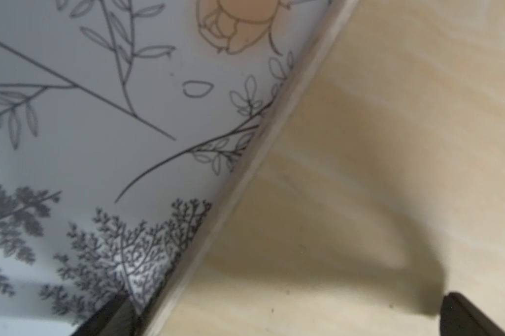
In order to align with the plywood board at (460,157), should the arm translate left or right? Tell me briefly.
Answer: I'm going with right.
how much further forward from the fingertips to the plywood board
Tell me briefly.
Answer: 1.7 cm or so.
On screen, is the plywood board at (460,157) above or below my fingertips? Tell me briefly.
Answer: The plywood board at (460,157) appears above the fingertips in the photo.
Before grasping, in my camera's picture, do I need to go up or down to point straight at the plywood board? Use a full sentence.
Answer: It has to go up to point at the plywood board.
